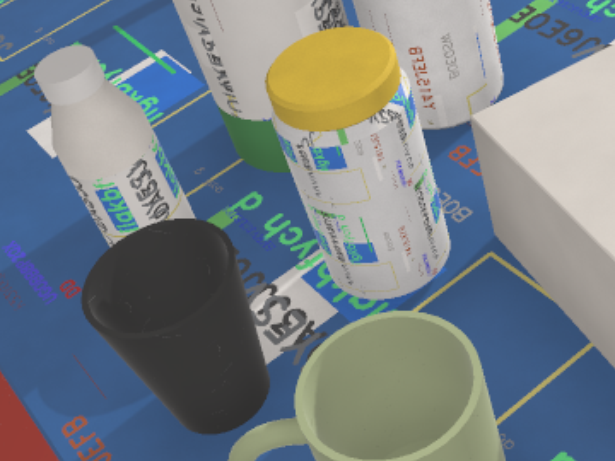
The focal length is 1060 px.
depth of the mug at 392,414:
448 mm
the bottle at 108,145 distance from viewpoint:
525 mm
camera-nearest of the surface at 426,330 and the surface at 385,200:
the surface at 426,330
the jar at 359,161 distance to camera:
463 mm
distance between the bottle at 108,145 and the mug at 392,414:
193 mm
